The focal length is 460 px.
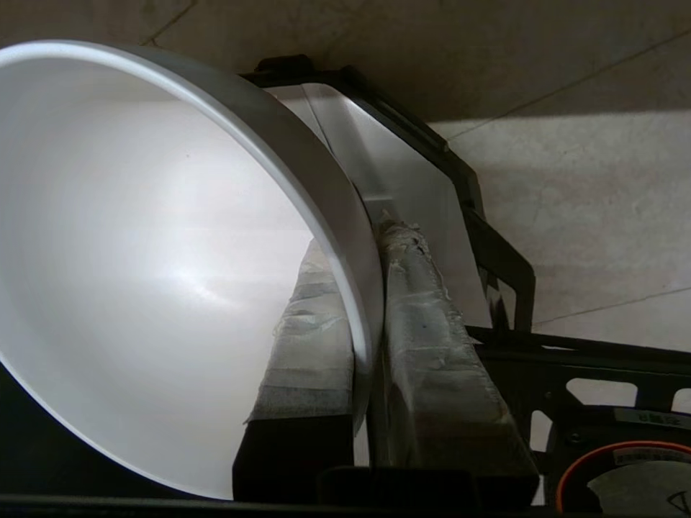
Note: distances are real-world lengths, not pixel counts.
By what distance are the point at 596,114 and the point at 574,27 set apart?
10.6 cm

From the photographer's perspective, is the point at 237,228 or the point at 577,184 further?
the point at 577,184

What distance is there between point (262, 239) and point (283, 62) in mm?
476

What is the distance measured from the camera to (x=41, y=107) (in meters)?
0.12

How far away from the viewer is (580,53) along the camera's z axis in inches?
21.64

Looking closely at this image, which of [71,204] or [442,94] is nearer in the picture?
[71,204]

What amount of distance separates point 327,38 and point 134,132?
549 millimetres

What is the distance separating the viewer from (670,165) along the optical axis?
579 millimetres

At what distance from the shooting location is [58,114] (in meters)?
0.12

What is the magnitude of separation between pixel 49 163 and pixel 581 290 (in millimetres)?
709

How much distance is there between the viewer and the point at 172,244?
15.5 cm

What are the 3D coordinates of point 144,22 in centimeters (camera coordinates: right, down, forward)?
(-29.7, -35.0, 66.7)

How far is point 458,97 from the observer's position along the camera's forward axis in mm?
609

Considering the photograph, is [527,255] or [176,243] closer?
[176,243]

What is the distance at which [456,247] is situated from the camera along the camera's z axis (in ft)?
1.54

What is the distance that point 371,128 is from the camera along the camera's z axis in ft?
1.37

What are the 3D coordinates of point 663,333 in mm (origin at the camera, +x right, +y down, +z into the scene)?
(462, 108, 685)

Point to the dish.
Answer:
(136,273)
